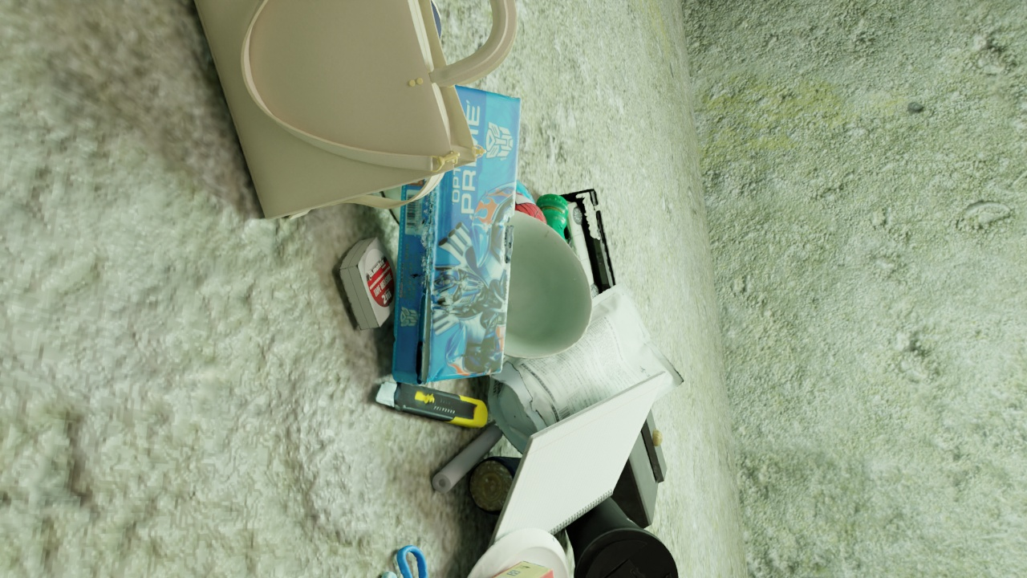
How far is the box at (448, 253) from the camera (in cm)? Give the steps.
Endpoints: (465, 87), (446, 380)
Actual size: about 24.5 cm
Size in pixels = sqrt((465 - 446)^2 + (380 - 87)^2) = 294 px
Focal length: about 740 px
Distance from the camera = focal length * actual size / size in pixels = 740 * 24.5 / 294 = 61.7 cm
